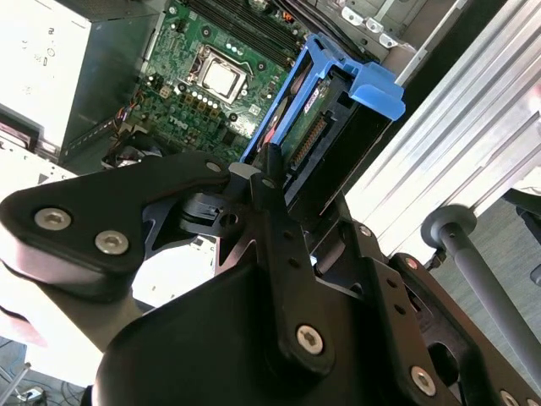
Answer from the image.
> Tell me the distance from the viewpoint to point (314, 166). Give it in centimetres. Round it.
~14 cm
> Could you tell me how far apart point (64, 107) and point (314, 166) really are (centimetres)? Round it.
~28 cm
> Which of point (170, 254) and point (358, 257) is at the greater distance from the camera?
point (170, 254)
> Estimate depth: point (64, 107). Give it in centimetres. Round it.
~31 cm
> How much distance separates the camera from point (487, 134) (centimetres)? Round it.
~44 cm
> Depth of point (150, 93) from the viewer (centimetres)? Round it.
~44 cm
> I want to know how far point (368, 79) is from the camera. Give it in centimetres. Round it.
~12 cm
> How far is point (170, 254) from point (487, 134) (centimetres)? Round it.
~53 cm
